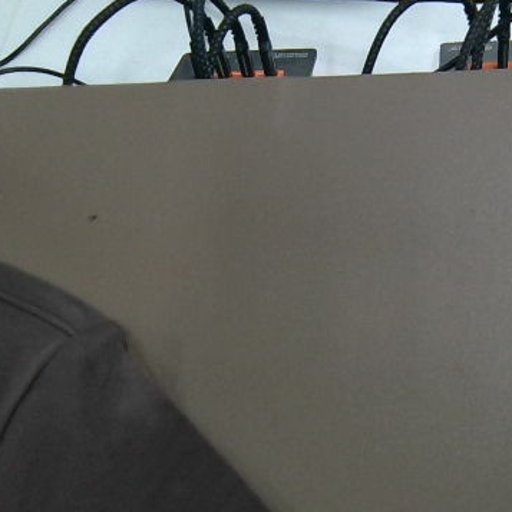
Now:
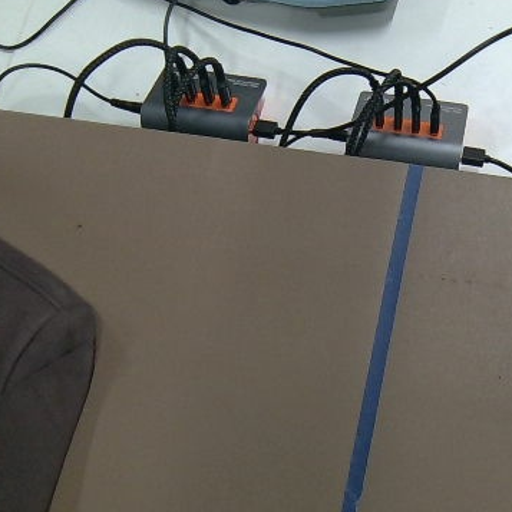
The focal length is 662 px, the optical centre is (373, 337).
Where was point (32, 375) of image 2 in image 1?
[35, 441]
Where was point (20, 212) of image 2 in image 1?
[5, 211]
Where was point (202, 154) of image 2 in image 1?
[263, 97]
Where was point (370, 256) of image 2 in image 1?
out of view
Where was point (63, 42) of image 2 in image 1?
[54, 52]
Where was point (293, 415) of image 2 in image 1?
[477, 446]
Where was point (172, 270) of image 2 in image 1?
[241, 255]
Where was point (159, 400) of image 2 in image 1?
[248, 454]
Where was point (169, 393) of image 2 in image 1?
[264, 440]
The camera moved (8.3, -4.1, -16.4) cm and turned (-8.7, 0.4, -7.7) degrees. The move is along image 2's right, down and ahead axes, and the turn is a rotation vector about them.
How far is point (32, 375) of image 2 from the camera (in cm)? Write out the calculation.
Match in image 1: (35, 441)
Lens distortion: small
With the camera's turn undone = (35, 441) rotated by (8.7, -0.4, 7.7) degrees = (27, 294)
Shift in y = 294 − 375 = -81 px
Pixels from centre = 294 − 337 = -43 px
Depth = (focal length × move down − pixels from centre × move ahead) ÷ shift = (662 × (-4.1) − (-43) × (-16.4)) ÷ (-81) = (-2714.2 − 705.2) ÷ (-81) = -3419.4 ÷ (-81) = 42.2 cm
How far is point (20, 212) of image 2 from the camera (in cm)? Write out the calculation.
Match in image 1: (5, 211)
Lens distortion: small
With the camera's turn undone = (5, 211) rotated by (8.7, -0.4, 7.7) degrees = (9, 50)
Shift in y = 50 − 212 = -162 px
Pixels from centre = 50 − 337 = -287 px
Depth = (focal length × move down − pixels from centre × move ahead) ÷ shift = (662 × (-4.1) − (-287) × (-16.4)) ÷ (-162) = (-2714.2 − 4706.8) ÷ (-162) = -7421 ÷ (-162) = 45.8 cm
